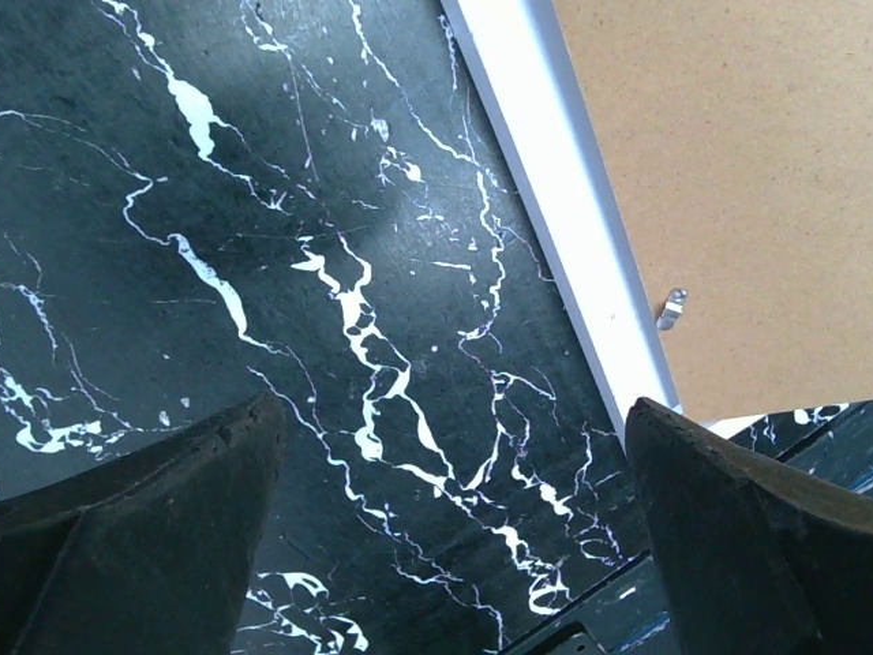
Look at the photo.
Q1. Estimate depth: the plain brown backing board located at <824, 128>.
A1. 20.9 centimeters

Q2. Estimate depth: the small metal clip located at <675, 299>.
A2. 27.2 centimeters

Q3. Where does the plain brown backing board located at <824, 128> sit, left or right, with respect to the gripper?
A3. Right

